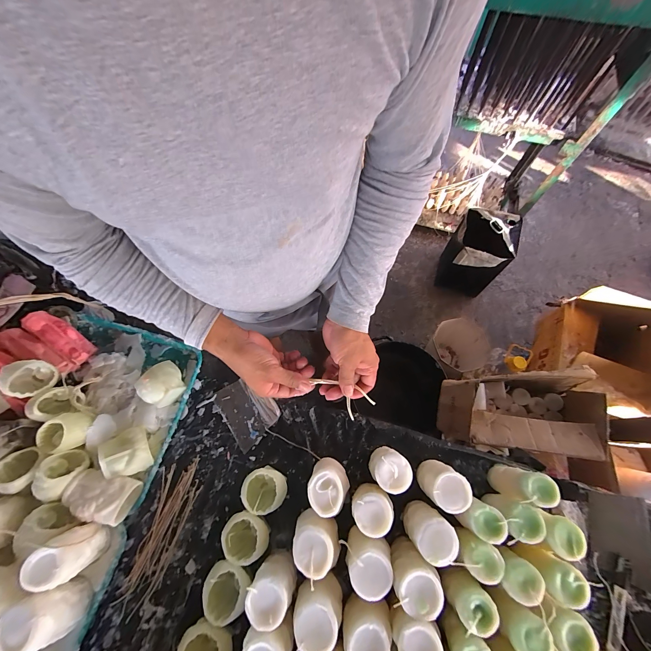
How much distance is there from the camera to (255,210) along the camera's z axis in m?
0.261

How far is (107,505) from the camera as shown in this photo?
478mm

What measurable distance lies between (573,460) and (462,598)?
2.660 feet

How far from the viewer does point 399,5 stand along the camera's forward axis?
156mm

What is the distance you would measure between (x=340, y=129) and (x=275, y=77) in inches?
2.16

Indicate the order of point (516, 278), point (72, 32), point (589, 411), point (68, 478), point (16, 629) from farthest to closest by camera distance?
point (516, 278) → point (589, 411) → point (68, 478) → point (16, 629) → point (72, 32)

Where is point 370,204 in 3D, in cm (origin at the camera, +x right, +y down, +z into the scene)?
(6.2, -16.6, 38.0)

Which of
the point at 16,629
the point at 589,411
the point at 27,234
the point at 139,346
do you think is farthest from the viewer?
the point at 589,411

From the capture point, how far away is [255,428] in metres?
0.569

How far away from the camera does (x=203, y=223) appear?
261 millimetres

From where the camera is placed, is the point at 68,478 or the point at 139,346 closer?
the point at 68,478

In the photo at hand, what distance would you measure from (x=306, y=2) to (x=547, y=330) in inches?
49.47

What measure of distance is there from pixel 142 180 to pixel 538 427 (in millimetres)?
1045

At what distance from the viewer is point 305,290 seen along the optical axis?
39.0cm

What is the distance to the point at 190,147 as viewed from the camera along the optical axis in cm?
18.7

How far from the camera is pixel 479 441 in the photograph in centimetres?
77.7

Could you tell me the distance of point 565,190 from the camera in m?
1.498

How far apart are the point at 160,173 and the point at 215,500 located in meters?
0.564

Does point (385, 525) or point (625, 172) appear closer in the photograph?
point (385, 525)

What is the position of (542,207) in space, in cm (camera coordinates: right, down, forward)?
(119.1, -65.1, 152.1)

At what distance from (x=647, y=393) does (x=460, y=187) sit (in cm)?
108.9

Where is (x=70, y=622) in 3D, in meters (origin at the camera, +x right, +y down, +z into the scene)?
(-0.394, 0.459, 0.427)
